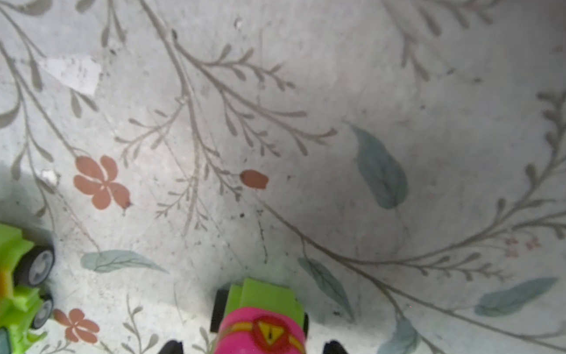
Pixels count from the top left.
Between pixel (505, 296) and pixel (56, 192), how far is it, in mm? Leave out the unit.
148
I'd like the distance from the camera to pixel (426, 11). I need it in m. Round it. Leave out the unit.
0.07
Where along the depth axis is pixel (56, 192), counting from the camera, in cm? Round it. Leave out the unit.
9
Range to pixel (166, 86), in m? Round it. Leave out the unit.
0.08
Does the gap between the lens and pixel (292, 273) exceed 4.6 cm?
yes
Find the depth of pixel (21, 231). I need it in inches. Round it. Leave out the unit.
4
